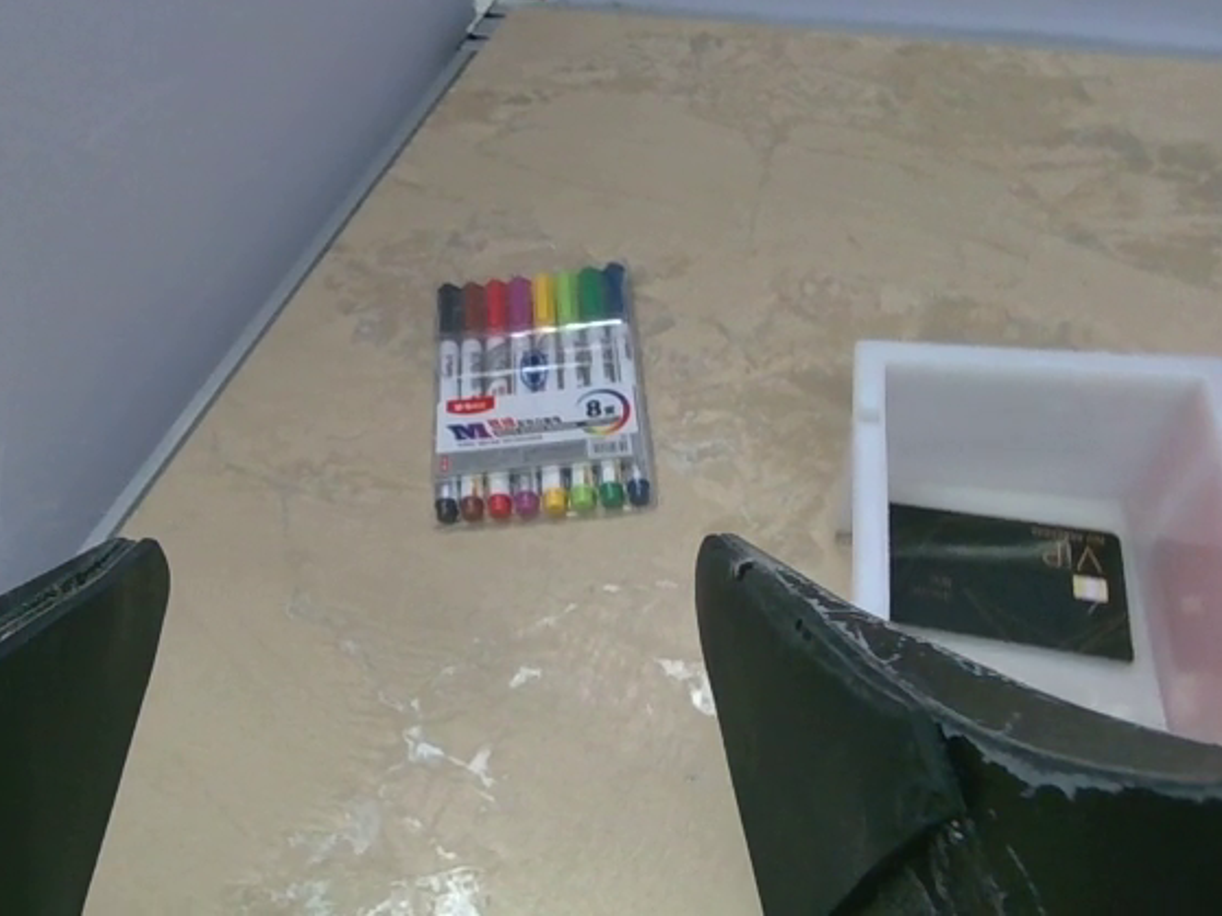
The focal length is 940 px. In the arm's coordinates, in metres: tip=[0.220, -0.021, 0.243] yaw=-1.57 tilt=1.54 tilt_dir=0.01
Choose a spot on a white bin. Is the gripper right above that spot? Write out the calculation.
White bin: pixel (1089, 440)
Where the gripper would land: (575, 904)
Gap right in the picture: about 0.202 m
Gap up in the picture: about 0.133 m
Picture right, in the arm's axes = (cos(yaw), sin(yaw)) = (cos(-1.57), sin(-1.57)) = (0.001, -1.000)
Picture up, in the arm's axes = (-sin(yaw), cos(yaw)) = (1.000, 0.001)
Move = gap right * picture right + gap up * picture up = 0.202 * (0.001, -1.000) + 0.133 * (1.000, 0.001) = (0.133, -0.202) m
Target = tip + move = (0.220, -0.021) + (0.133, -0.202) = (0.353, -0.223) m
Distance to move = sqrt(0.133^2 + (-0.202)^2) = 0.242 m
Lined up (within 0.02 m)? 0.242 >= 0.02, so no
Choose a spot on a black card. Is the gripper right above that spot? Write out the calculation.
Black card: pixel (997, 578)
Where the gripper would land: (575, 904)
Gap right in the picture: about 0.169 m
Gap up in the picture: about 0.103 m
Picture right, in the arm's axes = (cos(yaw), sin(yaw)) = (cos(-1.57), sin(-1.57)) = (0.001, -1.000)
Picture up, in the arm's axes = (-sin(yaw), cos(yaw)) = (1.000, 0.001)
Move = gap right * picture right + gap up * picture up = 0.169 * (0.001, -1.000) + 0.103 * (1.000, 0.001) = (0.103, -0.169) m
Target = tip + move = (0.220, -0.021) + (0.103, -0.169) = (0.323, -0.190) m
Distance to move = sqrt(0.103^2 + (-0.169)^2) = 0.198 m
Lined up (within 0.02 m)? 0.198 >= 0.02, so no
